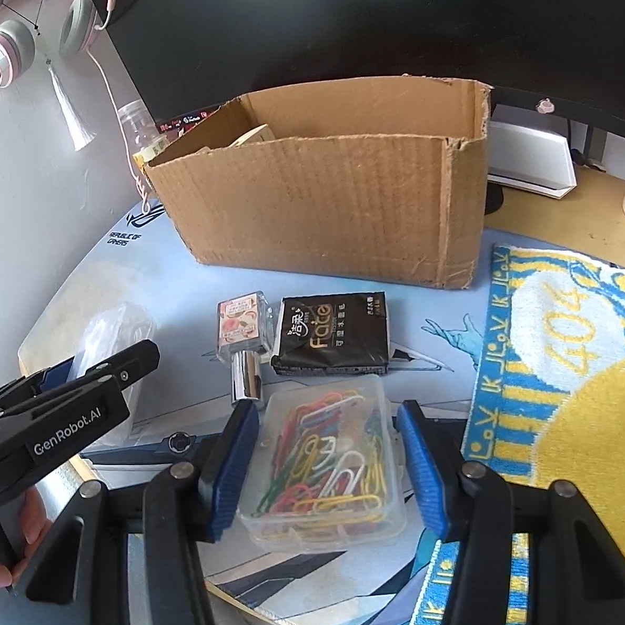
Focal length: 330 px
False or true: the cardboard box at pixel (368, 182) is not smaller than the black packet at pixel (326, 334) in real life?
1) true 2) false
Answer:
1
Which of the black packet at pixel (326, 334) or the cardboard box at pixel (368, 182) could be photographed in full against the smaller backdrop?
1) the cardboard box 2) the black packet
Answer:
2
